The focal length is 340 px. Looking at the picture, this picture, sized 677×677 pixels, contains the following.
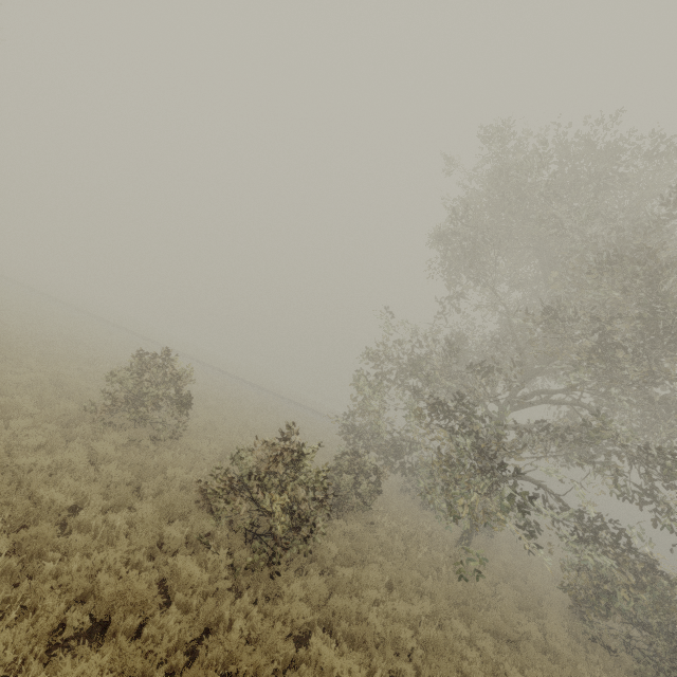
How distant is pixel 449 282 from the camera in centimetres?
1625

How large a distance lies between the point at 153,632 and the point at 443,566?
32.6 ft

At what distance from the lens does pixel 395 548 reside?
12.0 meters

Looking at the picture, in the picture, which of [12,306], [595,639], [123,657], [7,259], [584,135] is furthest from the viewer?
[7,259]

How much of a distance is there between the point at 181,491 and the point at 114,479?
5.51 ft

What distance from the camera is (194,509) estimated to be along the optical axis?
8.58 meters

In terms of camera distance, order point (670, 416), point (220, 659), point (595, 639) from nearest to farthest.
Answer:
point (220, 659) → point (595, 639) → point (670, 416)

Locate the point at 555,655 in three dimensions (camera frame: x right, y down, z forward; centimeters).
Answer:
(602, 877, 937)

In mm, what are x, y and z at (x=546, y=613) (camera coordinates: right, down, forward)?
(7729, 10206, 12586)

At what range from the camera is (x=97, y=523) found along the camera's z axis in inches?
266

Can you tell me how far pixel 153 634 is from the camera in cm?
509

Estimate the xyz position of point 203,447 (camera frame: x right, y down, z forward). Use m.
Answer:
(-5.10, 4.14, 12.80)

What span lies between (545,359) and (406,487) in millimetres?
11633

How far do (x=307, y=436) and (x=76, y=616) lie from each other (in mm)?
20733

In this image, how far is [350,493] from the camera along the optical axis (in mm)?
11914

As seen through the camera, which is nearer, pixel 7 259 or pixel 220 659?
pixel 220 659

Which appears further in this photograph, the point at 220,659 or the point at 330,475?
the point at 330,475

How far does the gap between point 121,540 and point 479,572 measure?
27.7ft

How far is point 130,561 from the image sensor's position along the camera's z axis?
20.7 ft

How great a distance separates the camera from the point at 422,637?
24.3ft

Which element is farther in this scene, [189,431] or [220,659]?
[189,431]

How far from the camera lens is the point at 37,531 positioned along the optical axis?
5.99 metres
